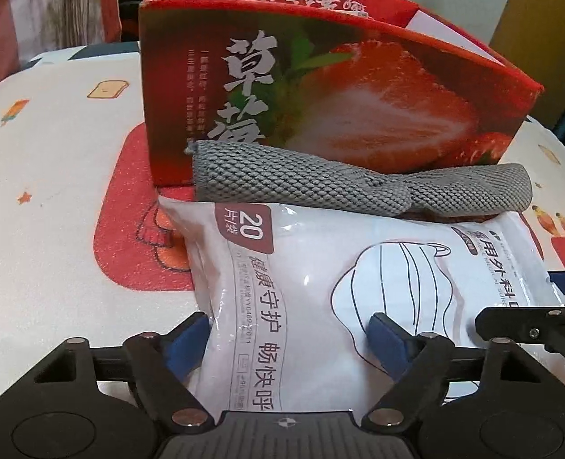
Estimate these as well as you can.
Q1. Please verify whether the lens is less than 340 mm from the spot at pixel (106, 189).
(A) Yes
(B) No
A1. A

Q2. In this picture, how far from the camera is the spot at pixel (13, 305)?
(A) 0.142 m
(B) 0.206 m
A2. A

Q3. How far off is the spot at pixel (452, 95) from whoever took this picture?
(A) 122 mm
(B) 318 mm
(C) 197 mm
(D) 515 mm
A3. C

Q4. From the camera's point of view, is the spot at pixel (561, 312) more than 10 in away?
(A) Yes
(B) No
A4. B

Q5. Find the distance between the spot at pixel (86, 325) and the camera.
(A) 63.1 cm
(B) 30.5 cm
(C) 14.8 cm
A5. C

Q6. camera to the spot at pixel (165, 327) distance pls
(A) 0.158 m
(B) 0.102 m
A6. A

